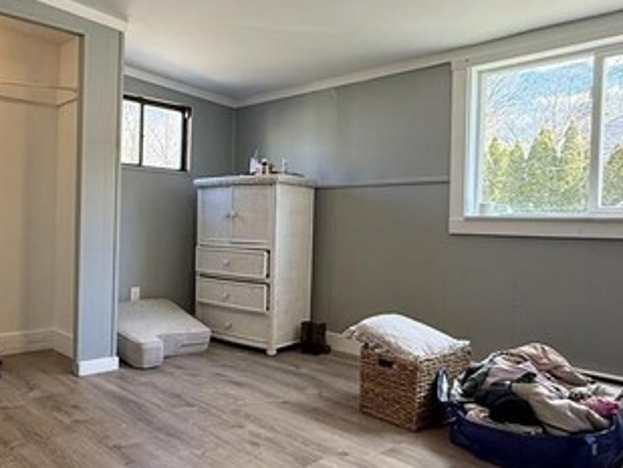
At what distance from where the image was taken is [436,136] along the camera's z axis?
3800mm

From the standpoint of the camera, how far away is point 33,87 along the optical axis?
10.7 ft

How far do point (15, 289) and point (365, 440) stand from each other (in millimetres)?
2506

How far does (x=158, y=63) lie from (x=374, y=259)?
221cm

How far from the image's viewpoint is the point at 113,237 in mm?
3032

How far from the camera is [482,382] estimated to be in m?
2.58

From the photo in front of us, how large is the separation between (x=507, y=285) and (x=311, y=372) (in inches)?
52.1

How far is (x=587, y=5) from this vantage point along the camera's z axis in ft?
10.2

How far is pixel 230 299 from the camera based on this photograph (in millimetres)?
3964

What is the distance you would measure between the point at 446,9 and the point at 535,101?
89cm

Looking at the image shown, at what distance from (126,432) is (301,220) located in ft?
7.54

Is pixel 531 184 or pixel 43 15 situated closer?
pixel 43 15

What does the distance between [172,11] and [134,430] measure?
7.57 feet

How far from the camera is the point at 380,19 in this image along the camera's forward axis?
3177 mm

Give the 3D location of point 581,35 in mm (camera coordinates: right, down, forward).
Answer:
(1441, -1116, 3314)

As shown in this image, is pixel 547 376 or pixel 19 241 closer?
pixel 547 376

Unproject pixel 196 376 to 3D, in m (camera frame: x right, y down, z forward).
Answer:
(-0.73, 0.87, 3.09)

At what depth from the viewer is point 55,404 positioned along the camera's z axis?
2375mm

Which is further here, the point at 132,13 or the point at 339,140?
the point at 339,140

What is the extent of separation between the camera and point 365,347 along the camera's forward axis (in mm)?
2772

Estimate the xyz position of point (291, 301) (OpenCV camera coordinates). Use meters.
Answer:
(-0.20, 0.51, 3.99)

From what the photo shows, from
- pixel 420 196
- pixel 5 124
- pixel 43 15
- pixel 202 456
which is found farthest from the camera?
pixel 420 196

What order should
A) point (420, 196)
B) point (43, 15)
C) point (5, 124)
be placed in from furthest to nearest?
point (420, 196) → point (5, 124) → point (43, 15)
